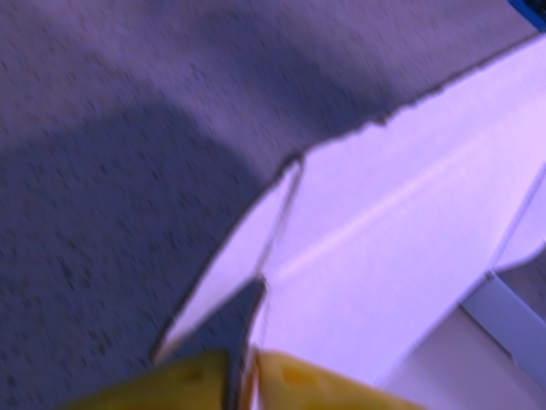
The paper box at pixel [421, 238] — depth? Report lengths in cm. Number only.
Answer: 15.0
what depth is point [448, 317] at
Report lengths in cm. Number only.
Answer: 30.6
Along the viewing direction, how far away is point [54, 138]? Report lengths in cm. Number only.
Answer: 25.0
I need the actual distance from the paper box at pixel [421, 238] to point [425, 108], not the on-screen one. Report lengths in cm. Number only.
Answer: 6.3
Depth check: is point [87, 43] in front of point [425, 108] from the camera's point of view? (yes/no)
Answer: No.
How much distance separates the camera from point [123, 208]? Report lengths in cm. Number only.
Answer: 24.6
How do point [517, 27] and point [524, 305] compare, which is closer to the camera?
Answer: point [524, 305]
